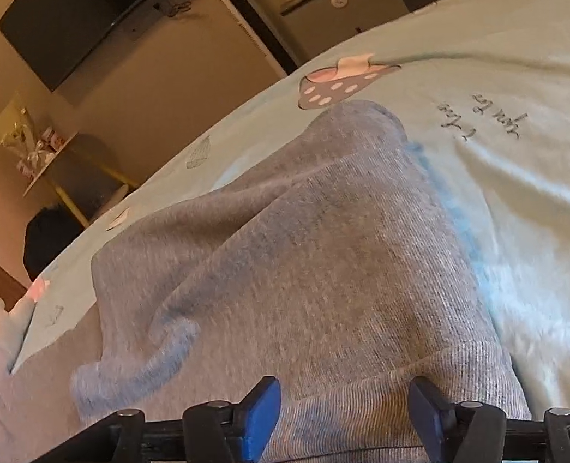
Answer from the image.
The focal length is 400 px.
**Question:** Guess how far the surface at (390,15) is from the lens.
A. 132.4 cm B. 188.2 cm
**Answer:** A

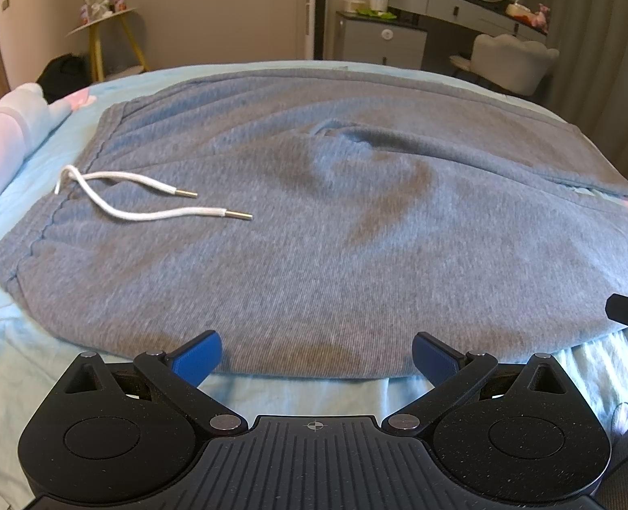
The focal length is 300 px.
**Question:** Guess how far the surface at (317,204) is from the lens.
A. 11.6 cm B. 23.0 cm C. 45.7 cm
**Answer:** B

